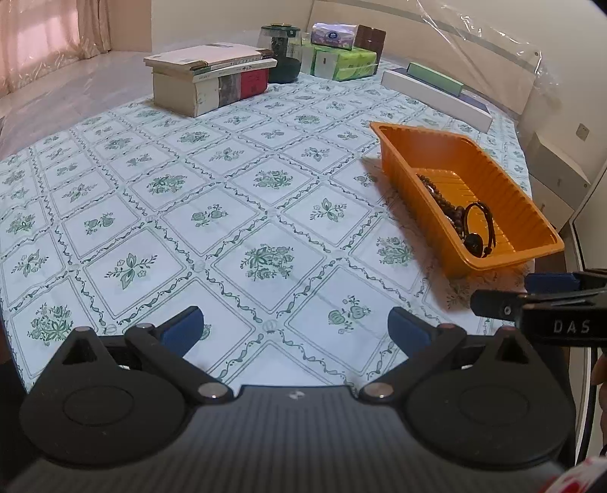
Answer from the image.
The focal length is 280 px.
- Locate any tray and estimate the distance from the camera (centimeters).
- (492, 178), 35 centimeters
